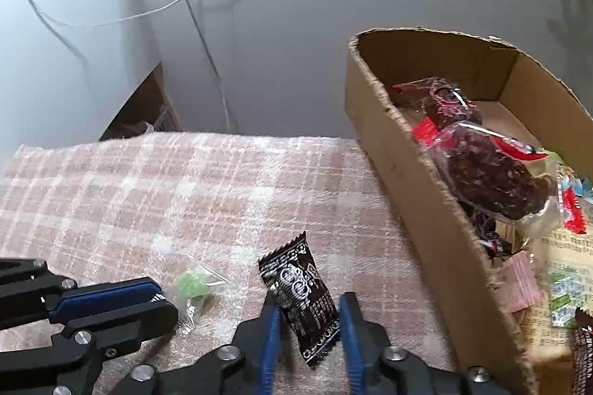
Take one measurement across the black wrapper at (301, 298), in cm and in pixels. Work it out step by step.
True size ~ 5.2 cm
Edges: (280, 247), (325, 356)
Size in pixels = sqrt((325 - 280)**2 + (356 - 247)**2) = 118 px
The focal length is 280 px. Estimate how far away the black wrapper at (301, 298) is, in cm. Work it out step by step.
Depth = focal length * true size / size in pixels = 280 * 5.2 / 118 = 12.3 cm
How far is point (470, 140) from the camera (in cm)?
8.4
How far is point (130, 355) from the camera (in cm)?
11.3
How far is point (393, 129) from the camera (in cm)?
10.2
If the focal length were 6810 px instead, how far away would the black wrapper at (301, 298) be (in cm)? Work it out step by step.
Depth = focal length * true size / size in pixels = 6810 * 5.2 / 118 = 300.1 cm
